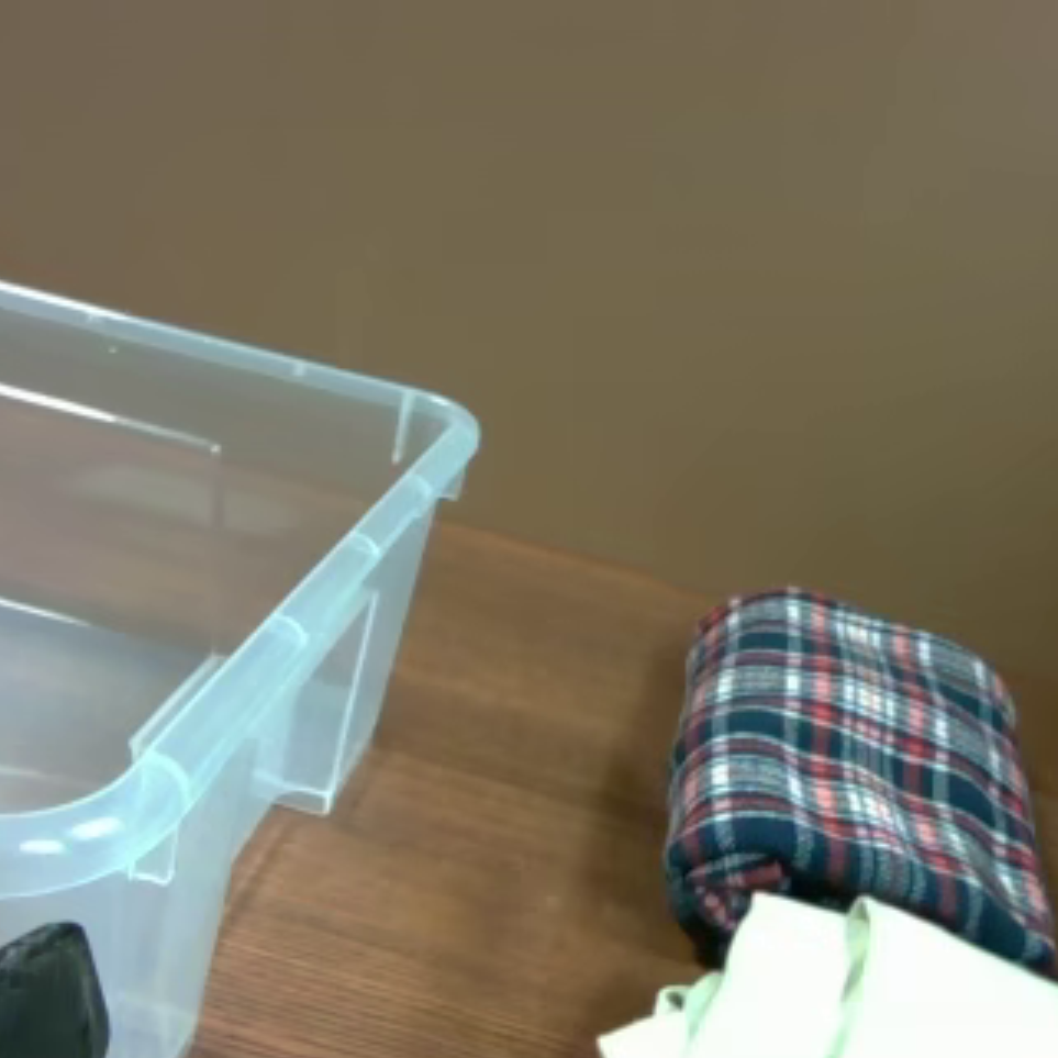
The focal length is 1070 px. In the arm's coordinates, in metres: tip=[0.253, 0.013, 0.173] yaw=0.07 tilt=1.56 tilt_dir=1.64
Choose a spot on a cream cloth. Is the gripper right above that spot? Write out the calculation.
Cream cloth: at (917, 1056)
Going straight down, the gripper lands: below the image
Offset right in the image ≈ 0.103 m
Offset up in the image ≈ 0.124 m
Image right, in the arm's axes = (cos(yaw), sin(yaw)) = (cos(0.07), sin(0.07)) = (0.998, 0.070)
Image up, in the arm's axes = (-sin(yaw), cos(yaw)) = (-0.070, 0.998)
Move = offset right × image right + offset up × image up = 0.103 × (0.998, 0.070) + 0.124 × (-0.070, 0.998) = (0.094, 0.131) m
Goal = tip + move = (0.253, 0.013) + (0.094, 0.131) = (0.347, 0.144) m
Length of the move = √(0.094² + 0.131²) = 0.161 m
Lined up (within 0.02 m)? 0.161 ≥ 0.02, so no
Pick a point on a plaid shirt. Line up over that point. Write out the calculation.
Plaid shirt: at (865, 776)
Going straight down, the gripper lands: below the image
Offset right in the image ≈ 0.118 m
Offset up in the image ≈ 0.262 m
Image right, in the arm's axes = (cos(yaw), sin(yaw)) = (cos(0.07), sin(0.07)) = (0.998, 0.070)
Image up, in the arm's axes = (-sin(yaw), cos(yaw)) = (-0.070, 0.998)
Move = offset right × image right + offset up × image up = 0.118 × (0.998, 0.070) + 0.262 × (-0.070, 0.998) = (0.099, 0.270) m
Goal = tip + move = (0.253, 0.013) + (0.099, 0.270) = (0.352, 0.283) m
Length of the move = √(0.099² + 0.270²) = 0.288 m
Lined up before moving (within 0.02 m)? 0.288 ≥ 0.02, so no
